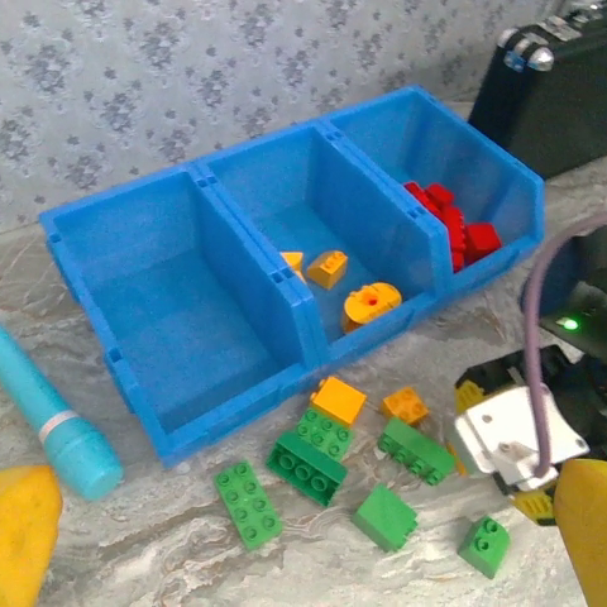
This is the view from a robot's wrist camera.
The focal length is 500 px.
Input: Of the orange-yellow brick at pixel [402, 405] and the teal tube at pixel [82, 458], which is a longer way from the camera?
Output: orange-yellow brick
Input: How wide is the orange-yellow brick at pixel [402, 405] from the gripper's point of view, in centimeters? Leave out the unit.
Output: 3.5
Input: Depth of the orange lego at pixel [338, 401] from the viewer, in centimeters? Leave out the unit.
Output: 44.3
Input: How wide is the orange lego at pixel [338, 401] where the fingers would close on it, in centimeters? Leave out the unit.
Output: 4.0
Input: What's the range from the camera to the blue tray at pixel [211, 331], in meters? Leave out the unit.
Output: 0.509
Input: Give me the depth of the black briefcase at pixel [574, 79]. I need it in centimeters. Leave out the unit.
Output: 51.4
